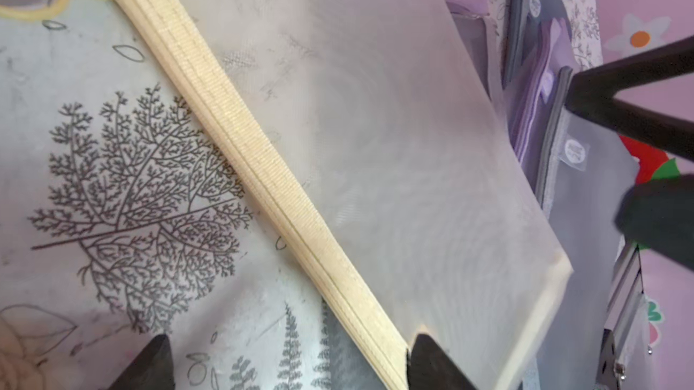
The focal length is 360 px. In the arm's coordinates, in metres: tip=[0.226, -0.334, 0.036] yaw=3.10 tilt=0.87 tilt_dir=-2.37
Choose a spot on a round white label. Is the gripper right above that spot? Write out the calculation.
Round white label: at (574, 150)
Going straight down, the gripper lands at: (247, 320)
Gap right in the picture ≈ 0.245 m
Gap up in the picture ≈ 0.062 m
Picture right, in the arm's axes = (cos(yaw), sin(yaw)) = (cos(3.10), sin(3.10)) = (-0.999, 0.042)
Picture up, in the arm's axes = (-sin(yaw), cos(yaw)) = (-0.042, -0.999)
Move = gap right * picture right + gap up * picture up = 0.245 * (-0.999, 0.042) + 0.062 * (-0.042, -0.999) = (-0.247, -0.052) m
Target = tip + move = (0.226, -0.334) + (-0.247, -0.052) = (-0.021, -0.386) m
Length of the move = sqrt((-0.247)^2 + (-0.052)^2) = 0.252 m
Lined up (within 0.02 m)? 0.252 >= 0.02, so no
